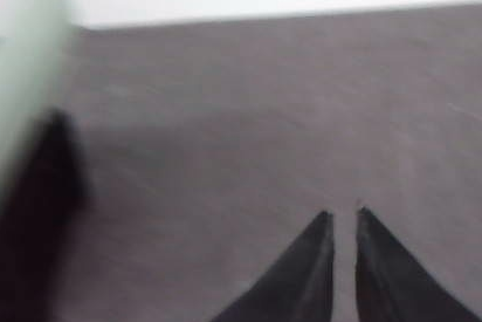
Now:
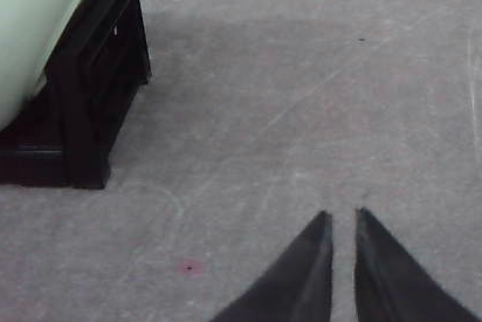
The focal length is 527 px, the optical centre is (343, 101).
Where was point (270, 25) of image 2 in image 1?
[206, 122]
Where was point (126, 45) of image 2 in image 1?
[60, 179]
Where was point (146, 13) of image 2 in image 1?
[80, 130]
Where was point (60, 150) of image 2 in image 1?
[1, 304]
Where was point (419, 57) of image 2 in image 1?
[352, 135]
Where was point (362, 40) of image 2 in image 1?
[299, 125]
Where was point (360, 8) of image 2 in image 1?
[293, 90]
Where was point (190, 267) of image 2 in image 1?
out of view
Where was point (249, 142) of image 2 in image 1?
[193, 256]
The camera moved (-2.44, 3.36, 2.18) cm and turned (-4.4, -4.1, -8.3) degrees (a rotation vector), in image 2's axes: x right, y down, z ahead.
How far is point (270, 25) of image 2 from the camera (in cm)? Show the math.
Match in image 1: (206, 122)
Lens distortion: small
Without the rotation = (206, 122) rotated by (4.4, 4.1, 8.3) degrees = (247, 65)
Disparity in y = 65 - 25 = 40 px
Pixels from centre = 65 - 101 = -36 px
Depth = (focal length * move down - pixels from centre * move ahead) / disparity = (527 * 3.36 - (-36) * 2.18) / 40 = (1770.72 - (-78.48)) / 40 = 1849.2 / 40 = 46.2 cm
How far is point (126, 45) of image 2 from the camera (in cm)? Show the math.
Match in image 1: (60, 179)
Lens distortion: small
Without the rotation = (60, 179) rotated by (4.4, 4.1, 8.3) degrees = (103, 99)
Disparity in y = 99 - 45 = 54 px
Pixels from centre = 99 - 101 = -2 px
Depth = (focal length * move down - pixels from centre * move ahead) / disparity = (527 * 3.36 - (-2) * 2.18) / 54 = (1770.72 - (-4.36)) / 54 = 1775.08 / 54 = 32.9 cm
